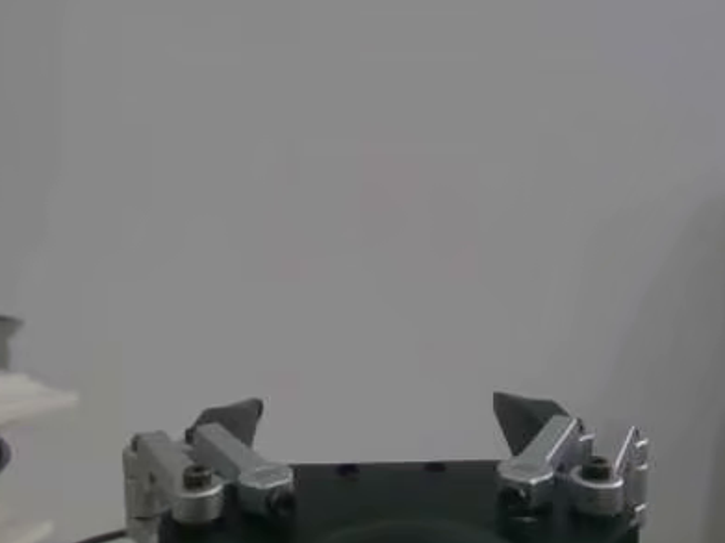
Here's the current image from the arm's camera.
**Compare pixel (523, 239) with pixel (45, 467): which one is closer to the camera?**
pixel (45, 467)

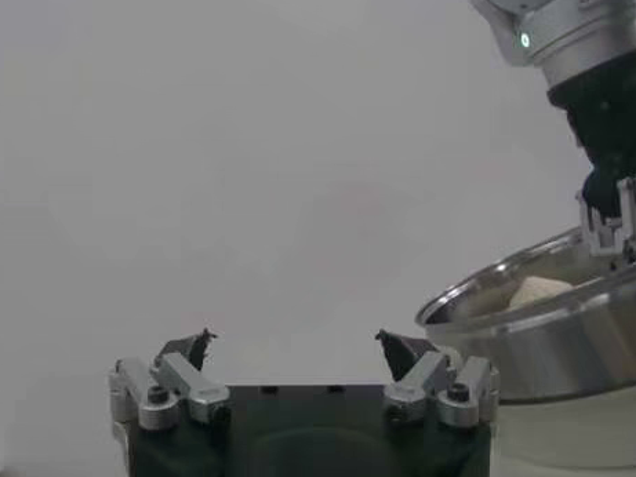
**Compare pixel (33, 102) with pixel (512, 457): which one is closer to the camera?**
pixel (512, 457)

